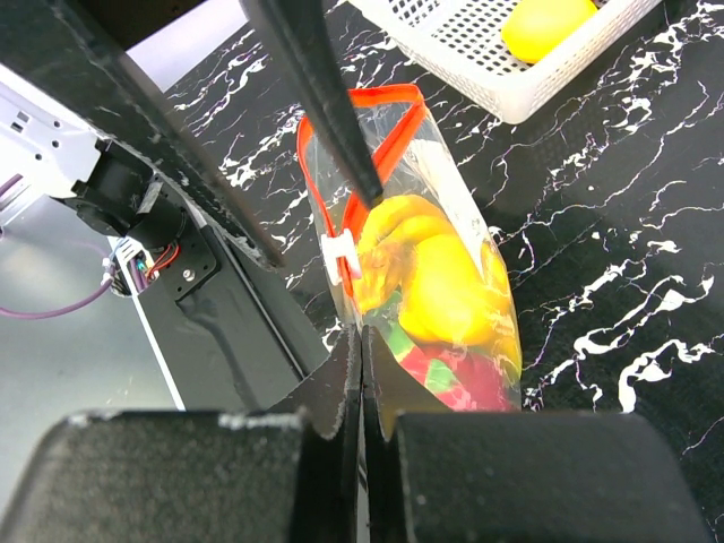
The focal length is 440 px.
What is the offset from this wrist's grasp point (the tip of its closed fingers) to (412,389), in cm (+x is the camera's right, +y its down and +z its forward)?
(1.1, 0.4, -5.9)

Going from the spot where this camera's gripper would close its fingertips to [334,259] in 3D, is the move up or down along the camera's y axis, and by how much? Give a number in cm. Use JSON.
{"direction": "up", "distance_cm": 2.4}

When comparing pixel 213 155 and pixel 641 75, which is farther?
pixel 213 155

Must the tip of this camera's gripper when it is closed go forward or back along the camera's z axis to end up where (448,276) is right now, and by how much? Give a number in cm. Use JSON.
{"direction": "forward", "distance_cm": 11.6}

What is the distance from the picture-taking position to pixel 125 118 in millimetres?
89

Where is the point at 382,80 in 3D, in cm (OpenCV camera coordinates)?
(2.0, -24.0, 54.3)

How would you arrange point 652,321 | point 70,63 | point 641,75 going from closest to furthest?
point 70,63 → point 652,321 → point 641,75

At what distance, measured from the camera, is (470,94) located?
1.539ft

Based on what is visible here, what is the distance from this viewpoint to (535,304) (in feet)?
1.271

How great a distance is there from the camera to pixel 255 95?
610 mm

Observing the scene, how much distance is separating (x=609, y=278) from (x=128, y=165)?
18.48 inches

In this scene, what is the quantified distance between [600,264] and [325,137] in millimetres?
351

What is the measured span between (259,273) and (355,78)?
276 millimetres

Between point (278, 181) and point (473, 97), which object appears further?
point (278, 181)

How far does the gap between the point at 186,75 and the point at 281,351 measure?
49.1 centimetres

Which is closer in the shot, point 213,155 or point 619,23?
point 619,23

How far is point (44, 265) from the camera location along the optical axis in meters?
0.625

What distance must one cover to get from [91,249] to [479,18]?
23.04 inches

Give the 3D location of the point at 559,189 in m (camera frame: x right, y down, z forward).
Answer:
(0.183, -0.082, 0.419)

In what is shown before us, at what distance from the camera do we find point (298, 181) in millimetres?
527

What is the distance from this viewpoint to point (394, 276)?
0.878 feet

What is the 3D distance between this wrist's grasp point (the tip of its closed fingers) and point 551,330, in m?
0.278

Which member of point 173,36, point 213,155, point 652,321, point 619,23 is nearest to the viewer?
point 652,321

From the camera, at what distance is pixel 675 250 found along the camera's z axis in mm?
366

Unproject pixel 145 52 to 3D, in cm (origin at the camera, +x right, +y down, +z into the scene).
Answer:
(-34.8, -35.2, 68.9)

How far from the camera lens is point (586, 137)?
429mm

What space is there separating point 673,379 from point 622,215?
5.69 inches
